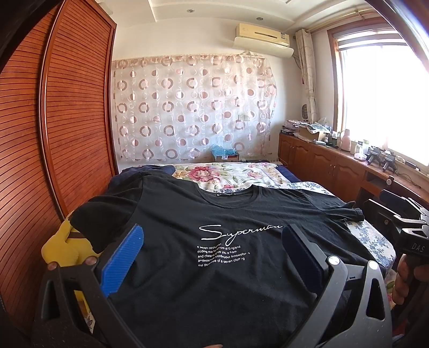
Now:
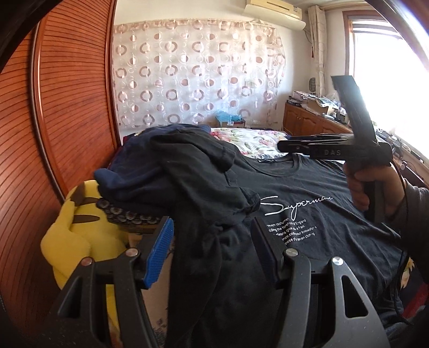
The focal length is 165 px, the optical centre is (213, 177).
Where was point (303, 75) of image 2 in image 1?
[295, 103]
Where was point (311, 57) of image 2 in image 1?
[301, 84]
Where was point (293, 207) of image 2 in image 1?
[233, 234]
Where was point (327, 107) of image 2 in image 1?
[318, 133]
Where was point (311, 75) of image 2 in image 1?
[303, 101]
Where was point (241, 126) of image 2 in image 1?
[235, 159]
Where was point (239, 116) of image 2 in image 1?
[234, 149]
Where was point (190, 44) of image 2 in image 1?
[185, 80]
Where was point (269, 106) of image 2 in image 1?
[263, 137]
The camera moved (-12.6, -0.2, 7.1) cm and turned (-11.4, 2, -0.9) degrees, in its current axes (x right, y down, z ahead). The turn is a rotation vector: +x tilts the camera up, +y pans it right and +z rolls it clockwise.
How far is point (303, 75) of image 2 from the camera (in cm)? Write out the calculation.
In image 1: (295, 103)
Lens distortion: too large to triangulate
Depth by eye ≈ 183.5 cm
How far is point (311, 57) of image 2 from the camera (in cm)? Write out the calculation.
In image 1: (301, 84)
Lens distortion: too large to triangulate
Depth by eye ≈ 162.3 cm
